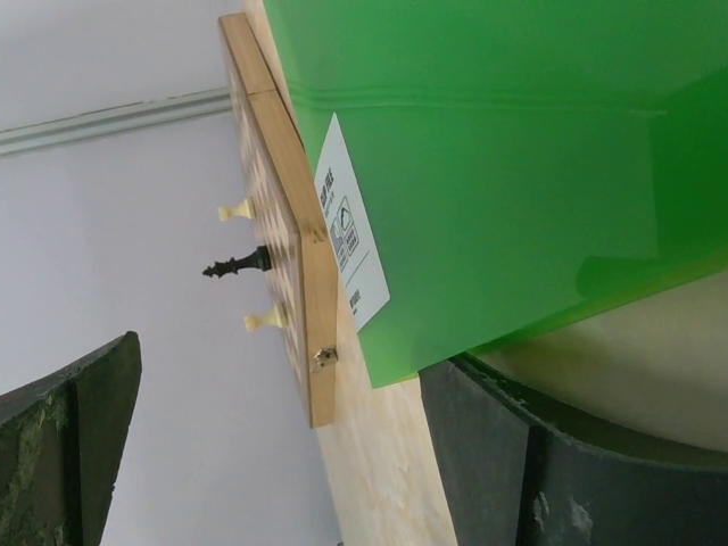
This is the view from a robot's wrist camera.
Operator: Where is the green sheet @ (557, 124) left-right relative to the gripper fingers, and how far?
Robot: Right 50 mm
